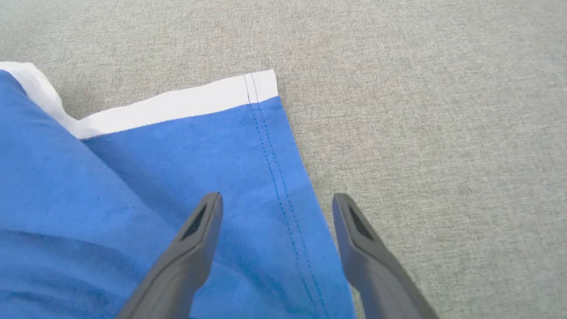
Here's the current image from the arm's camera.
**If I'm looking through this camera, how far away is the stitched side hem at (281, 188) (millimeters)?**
Depth: 151mm.

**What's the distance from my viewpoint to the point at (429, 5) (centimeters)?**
The point at (429, 5) sits about 22.6cm away.

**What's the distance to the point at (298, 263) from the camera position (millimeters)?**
The point at (298, 263) sits about 130mm away.

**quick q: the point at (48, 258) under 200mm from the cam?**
Yes

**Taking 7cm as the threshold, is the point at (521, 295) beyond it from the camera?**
Yes

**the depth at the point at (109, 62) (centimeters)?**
The point at (109, 62) sits about 21.2cm away.

